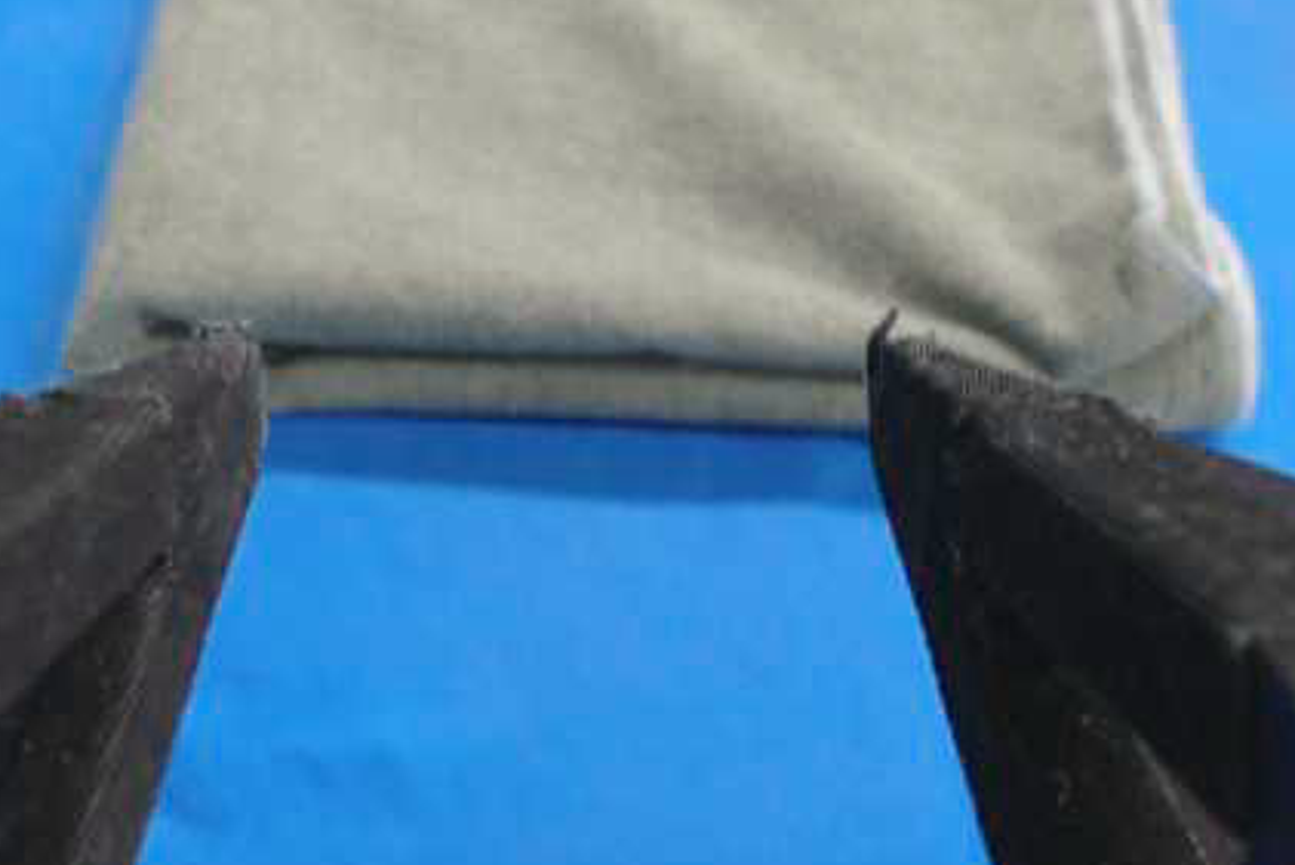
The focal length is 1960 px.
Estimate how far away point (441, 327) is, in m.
0.400
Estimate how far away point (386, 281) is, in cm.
40.5
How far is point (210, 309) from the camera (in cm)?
40.2
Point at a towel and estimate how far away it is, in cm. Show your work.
Pixel: (589, 72)
Edges: (149, 47), (1173, 47)
Size in pixels = 1173 - 149 = 1024 px
Physical size ≈ 24.1 cm
Depth = focal length * physical size / size in pixels = 1960 * 24.1 / 1024 = 46.1 cm
